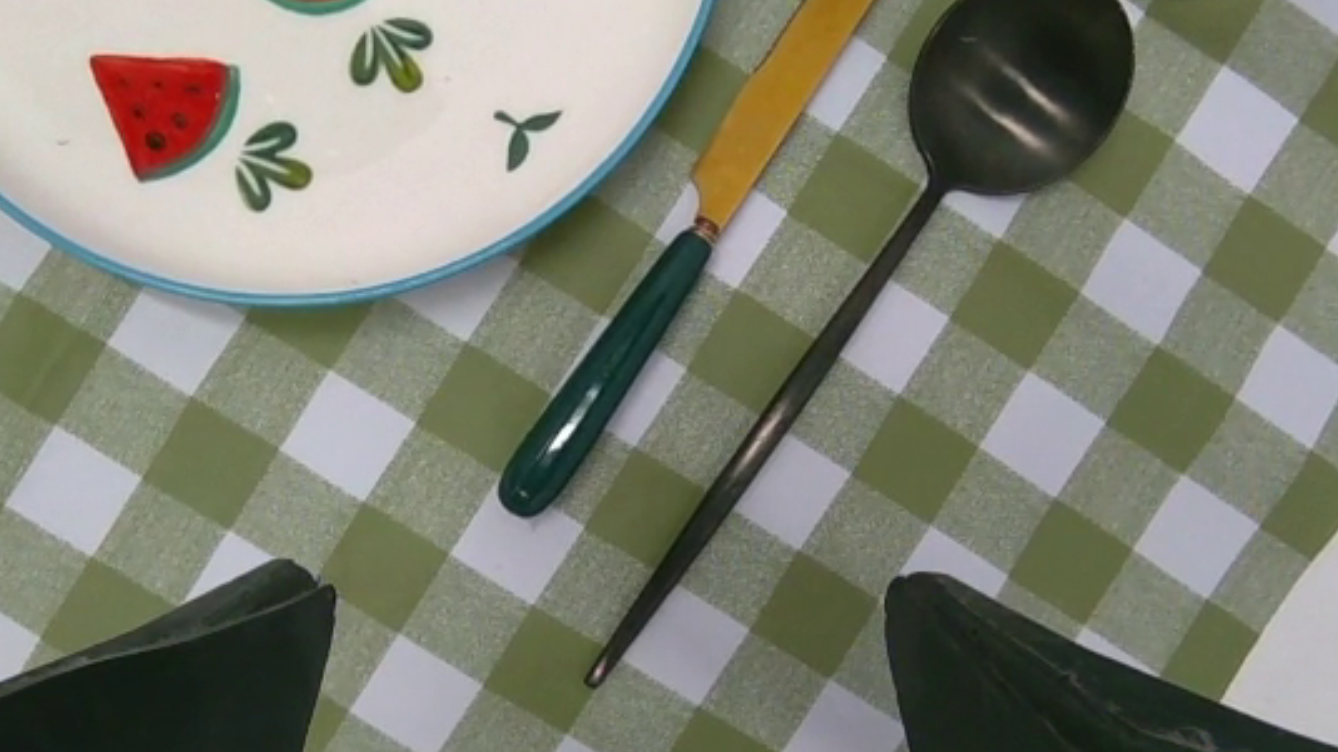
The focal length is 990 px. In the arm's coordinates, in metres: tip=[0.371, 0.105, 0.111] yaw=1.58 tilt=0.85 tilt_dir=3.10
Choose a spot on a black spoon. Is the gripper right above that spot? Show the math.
Black spoon: pixel (1023, 66)
Where the gripper would land: (588, 530)
Offset right in the picture ≈ 0.101 m
Offset up in the picture ≈ 0.111 m
Picture right, in the arm's axes = (cos(yaw), sin(yaw)) = (cos(1.58), sin(1.58)) = (-0.009, 1.000)
Picture up, in the arm's axes = (-sin(yaw), cos(yaw)) = (-1.000, -0.009)
Move = offset right × picture right + offset up × picture up = 0.101 × (-0.009, 1.000) + 0.111 × (-1.000, -0.009) = (-0.112, 0.100) m
Goal = tip + move = (0.371, 0.105) + (-0.112, 0.100) = (0.259, 0.205) m
Distance to move = √((-0.112)² + 0.100²) = 0.150 m
Lined up (within 0.02 m)? 0.150 ≥ 0.02, so no
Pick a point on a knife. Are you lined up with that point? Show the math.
Knife: pixel (790, 73)
Where the gripper would land: (588, 530)
Offset right in the picture ≈ 0.050 m
Offset up in the picture ≈ 0.116 m
Picture right, in the arm's axes = (cos(yaw), sin(yaw)) = (cos(1.58), sin(1.58)) = (-0.009, 1.000)
Picture up, in the arm's axes = (-sin(yaw), cos(yaw)) = (-1.000, -0.009)
Move = offset right × picture right + offset up × picture up = 0.050 × (-0.009, 1.000) + 0.116 × (-1.000, -0.009) = (-0.116, 0.049) m
Goal = tip + move = (0.371, 0.105) + (-0.116, 0.049) = (0.255, 0.154) m
Distance to move = √((-0.116)² + 0.049²) = 0.126 m
Lined up (within 0.02 m)? 0.126 ≥ 0.02, so no
